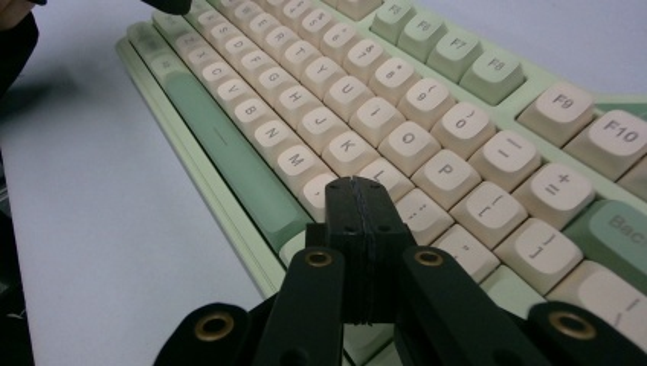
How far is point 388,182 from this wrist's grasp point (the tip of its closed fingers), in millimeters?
18

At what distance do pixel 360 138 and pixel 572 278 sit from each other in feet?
0.271

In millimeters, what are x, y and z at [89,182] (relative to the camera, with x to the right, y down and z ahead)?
(-133, 0, 187)

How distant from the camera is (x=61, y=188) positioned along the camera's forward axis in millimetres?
188

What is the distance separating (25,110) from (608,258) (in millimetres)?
331

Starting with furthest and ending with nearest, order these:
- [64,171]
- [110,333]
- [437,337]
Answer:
[64,171] > [110,333] > [437,337]

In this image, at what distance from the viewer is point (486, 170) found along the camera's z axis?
0.116 metres

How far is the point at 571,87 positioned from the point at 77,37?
34.4 centimetres

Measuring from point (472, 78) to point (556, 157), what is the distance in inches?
1.72

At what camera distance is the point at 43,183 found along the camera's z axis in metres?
0.192

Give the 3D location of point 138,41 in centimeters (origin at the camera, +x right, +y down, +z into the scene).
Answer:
(-11.4, -8.7, 20.4)

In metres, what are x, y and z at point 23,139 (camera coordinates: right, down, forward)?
(-0.196, -0.028, 0.216)

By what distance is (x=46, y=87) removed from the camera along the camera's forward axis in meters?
0.243

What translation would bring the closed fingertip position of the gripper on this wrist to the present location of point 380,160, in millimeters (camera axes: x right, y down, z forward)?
(13, -15, 14)

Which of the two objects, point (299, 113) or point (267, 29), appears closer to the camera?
point (299, 113)

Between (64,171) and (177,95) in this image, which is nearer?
(177,95)

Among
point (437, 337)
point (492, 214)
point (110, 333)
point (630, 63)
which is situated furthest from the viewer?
point (630, 63)

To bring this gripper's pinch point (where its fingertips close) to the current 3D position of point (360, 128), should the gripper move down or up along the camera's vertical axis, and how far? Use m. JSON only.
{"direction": "up", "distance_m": 0.029}

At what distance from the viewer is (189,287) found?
0.473 ft

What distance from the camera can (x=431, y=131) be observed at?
0.427 feet

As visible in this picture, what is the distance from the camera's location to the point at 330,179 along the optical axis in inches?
5.01

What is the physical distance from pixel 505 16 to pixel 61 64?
1.046ft

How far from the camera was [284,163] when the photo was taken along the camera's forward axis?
0.133 m

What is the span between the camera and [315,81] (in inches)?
6.05

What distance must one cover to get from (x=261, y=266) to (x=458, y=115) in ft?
0.301

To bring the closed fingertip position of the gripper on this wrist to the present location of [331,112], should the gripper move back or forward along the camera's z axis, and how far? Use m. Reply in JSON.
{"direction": "forward", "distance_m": 0.031}
